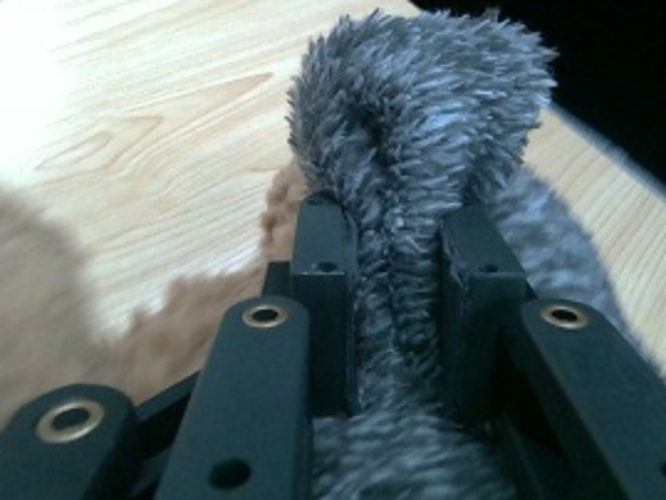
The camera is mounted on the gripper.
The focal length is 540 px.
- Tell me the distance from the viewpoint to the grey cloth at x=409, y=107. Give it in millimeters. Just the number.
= 102
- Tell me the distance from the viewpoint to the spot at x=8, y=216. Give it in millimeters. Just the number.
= 214
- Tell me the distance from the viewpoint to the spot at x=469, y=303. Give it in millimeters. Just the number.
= 82
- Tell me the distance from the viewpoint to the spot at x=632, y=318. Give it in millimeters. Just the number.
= 268
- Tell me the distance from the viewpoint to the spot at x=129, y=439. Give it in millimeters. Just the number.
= 63
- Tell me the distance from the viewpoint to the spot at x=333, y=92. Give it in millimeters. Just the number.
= 109
